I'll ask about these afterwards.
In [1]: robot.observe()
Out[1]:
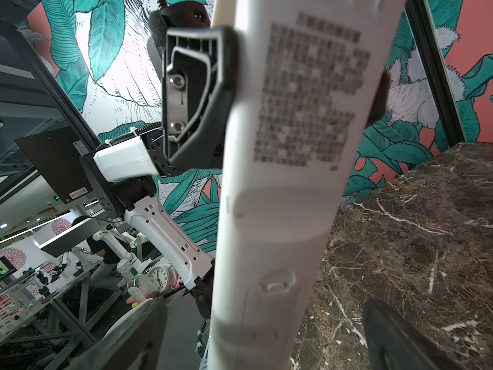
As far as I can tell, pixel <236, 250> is 79 millimetres from the camera.
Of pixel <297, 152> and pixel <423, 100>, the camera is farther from pixel <423, 100>.
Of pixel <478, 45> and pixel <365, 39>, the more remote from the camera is pixel <478, 45>.
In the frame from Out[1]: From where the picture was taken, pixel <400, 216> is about 465 millimetres away.
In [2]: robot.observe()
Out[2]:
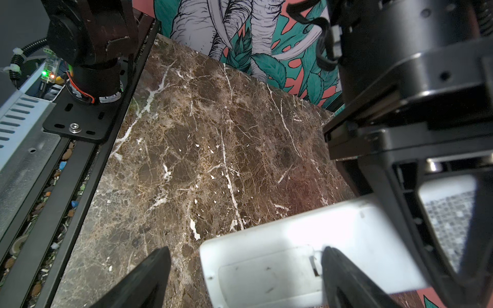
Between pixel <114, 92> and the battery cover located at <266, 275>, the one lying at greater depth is pixel <114, 92>.
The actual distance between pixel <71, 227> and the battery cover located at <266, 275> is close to 246 millimetres.
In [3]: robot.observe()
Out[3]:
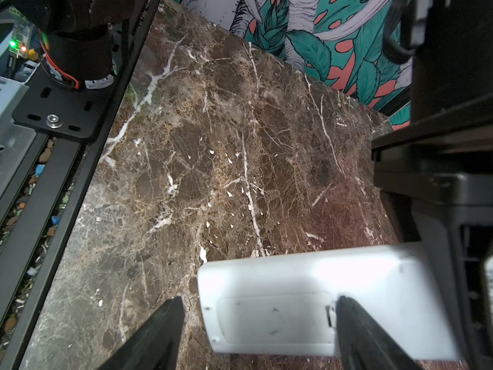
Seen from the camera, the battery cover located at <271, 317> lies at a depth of 102 millimetres.
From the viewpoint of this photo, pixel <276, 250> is 302 millimetres away.
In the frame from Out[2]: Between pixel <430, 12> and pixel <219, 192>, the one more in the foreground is pixel <430, 12>.
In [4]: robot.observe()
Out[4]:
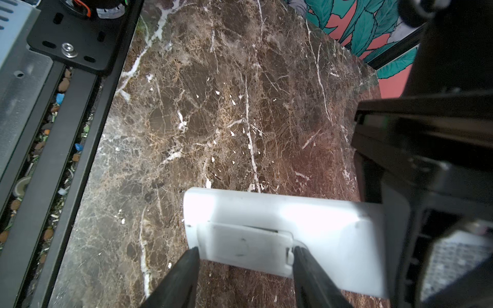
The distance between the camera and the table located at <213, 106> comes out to 281 millimetres.
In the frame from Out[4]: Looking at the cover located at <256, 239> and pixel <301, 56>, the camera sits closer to the cover located at <256, 239>.
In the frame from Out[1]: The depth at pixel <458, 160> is 511 millimetres.
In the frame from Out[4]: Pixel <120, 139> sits 210 millimetres from the camera.
